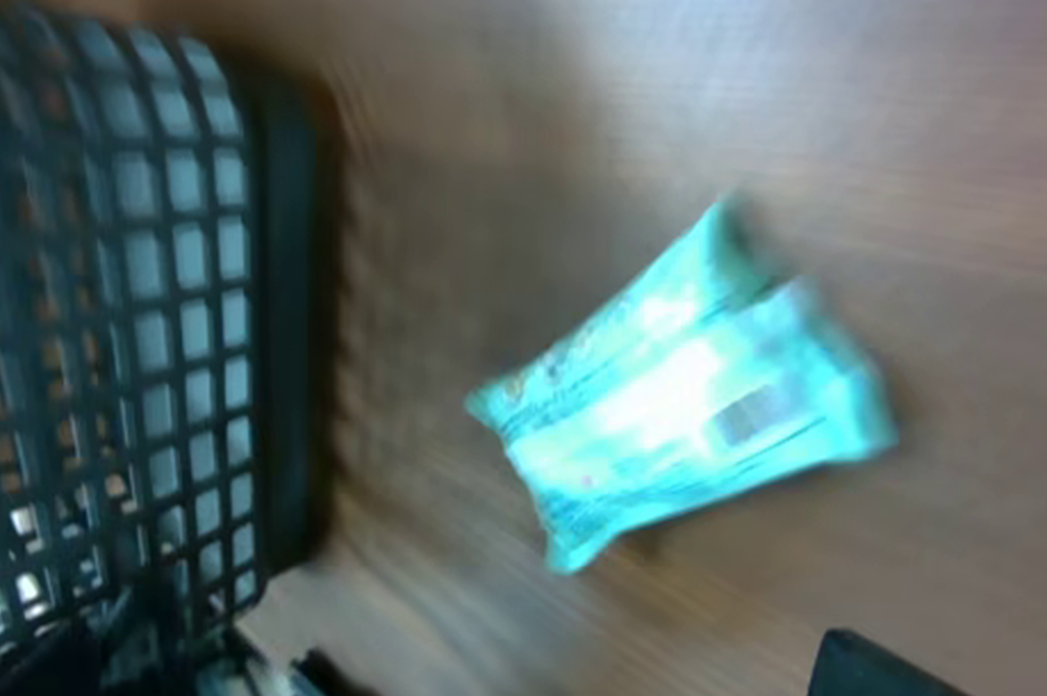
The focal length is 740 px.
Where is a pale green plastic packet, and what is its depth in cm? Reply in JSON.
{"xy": [706, 392], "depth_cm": 21.8}
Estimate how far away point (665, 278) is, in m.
0.224
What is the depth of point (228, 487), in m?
0.404
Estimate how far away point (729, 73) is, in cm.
21.8
